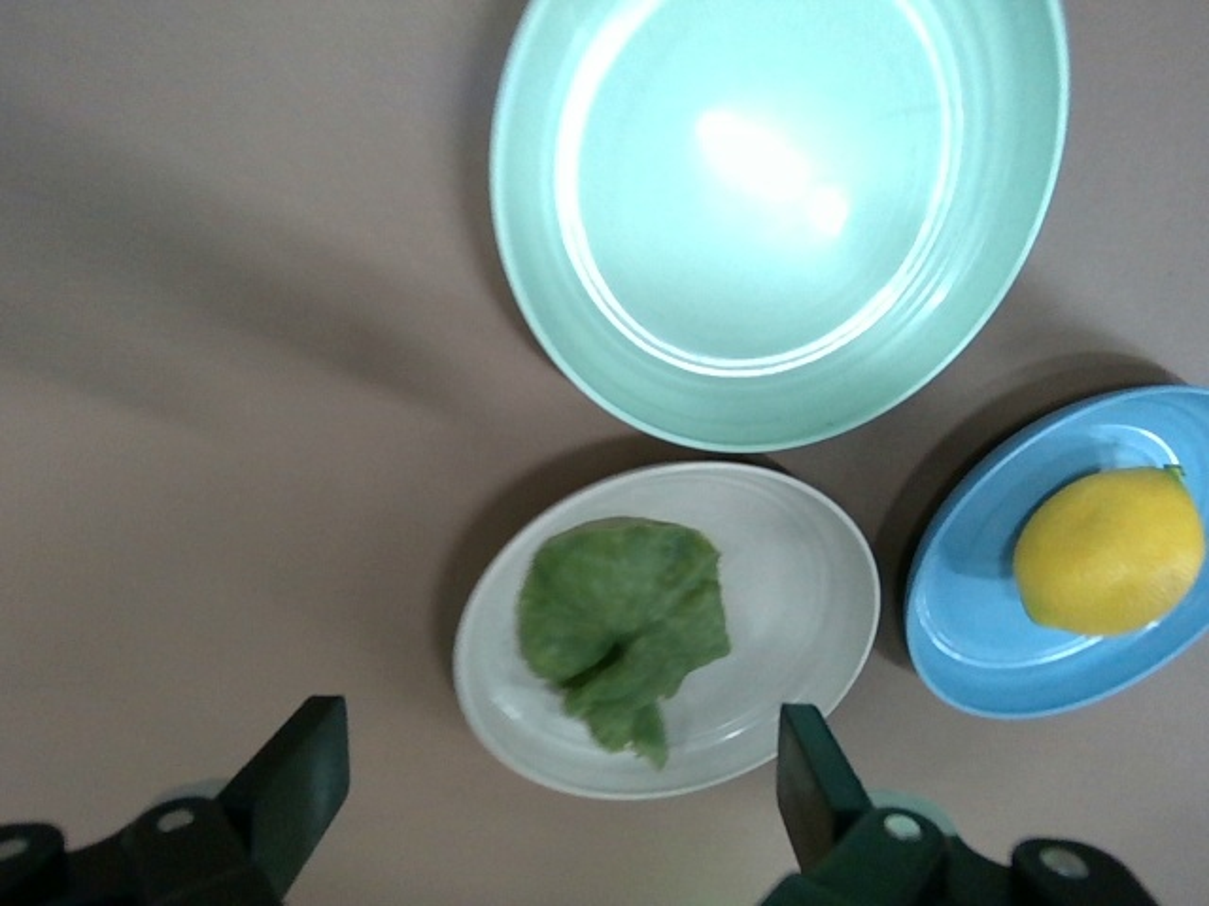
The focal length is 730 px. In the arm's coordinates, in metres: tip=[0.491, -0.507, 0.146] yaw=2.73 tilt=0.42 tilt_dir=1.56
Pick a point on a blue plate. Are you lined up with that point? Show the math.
Blue plate: pixel (996, 665)
Where the gripper would land: (517, 447)
Gap right in the image ~ 0.249 m
Gap up in the image ~ -0.154 m
Image right, in the arm's axes = (cos(yaw), sin(yaw)) = (cos(2.73), sin(2.73)) = (-0.916, 0.400)
Image up, in the arm's axes = (-sin(yaw), cos(yaw)) = (-0.400, -0.916)
Move = gap right * image right + gap up * image up = 0.249 * (-0.916, 0.400) + (-0.154) * (-0.400, -0.916) = (-0.166, 0.241) m
Goal = tip + move = (0.491, -0.507) + (-0.166, 0.241) = (0.325, -0.266) m
Distance to move = sqrt((-0.166)**2 + 0.241**2) = 0.293 m
Lined up (within 0.02 m)? 0.293 >= 0.02, so no
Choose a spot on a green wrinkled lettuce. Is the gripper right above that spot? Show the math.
Green wrinkled lettuce: pixel (618, 612)
Where the gripper would land: (517, 447)
Gap right in the image ~ 0.038 m
Gap up in the image ~ -0.077 m
Image right, in the arm's axes = (cos(yaw), sin(yaw)) = (cos(2.73), sin(2.73)) = (-0.916, 0.400)
Image up, in the arm's axes = (-sin(yaw), cos(yaw)) = (-0.400, -0.916)
Move = gap right * image right + gap up * image up = 0.038 * (-0.916, 0.400) + (-0.077) * (-0.400, -0.916) = (-0.004, 0.086) m
Goal = tip + move = (0.491, -0.507) + (-0.004, 0.086) = (0.487, -0.421) m
Distance to move = sqrt((-0.004)**2 + 0.086**2) = 0.086 m
Lined up (within 0.02 m)? 0.086 >= 0.02, so no
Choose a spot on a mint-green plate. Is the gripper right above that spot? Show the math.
Mint-green plate: pixel (766, 206)
Where the gripper would land: (517, 447)
Gap right in the image ~ 0.097 m
Gap up in the image ~ 0.091 m
Image right, in the arm's axes = (cos(yaw), sin(yaw)) = (cos(2.73), sin(2.73)) = (-0.916, 0.400)
Image up, in the arm's axes = (-sin(yaw), cos(yaw)) = (-0.400, -0.916)
Move = gap right * image right + gap up * image up = 0.097 * (-0.916, 0.400) + 0.091 * (-0.400, -0.916) = (-0.125, -0.045) m
Goal = tip + move = (0.491, -0.507) + (-0.125, -0.045) = (0.366, -0.552) m
Distance to move = sqrt((-0.125)**2 + (-0.045)**2) = 0.133 m
Lined up (within 0.02 m)? 0.133 >= 0.02, so no
